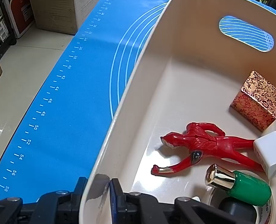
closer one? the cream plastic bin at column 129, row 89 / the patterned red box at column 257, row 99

The cream plastic bin.

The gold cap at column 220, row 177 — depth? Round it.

19 centimeters.

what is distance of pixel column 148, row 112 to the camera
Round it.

25 centimeters.

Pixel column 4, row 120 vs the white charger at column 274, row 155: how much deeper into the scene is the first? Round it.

51 centimeters.

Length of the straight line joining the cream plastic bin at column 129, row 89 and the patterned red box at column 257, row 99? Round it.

19 centimeters.

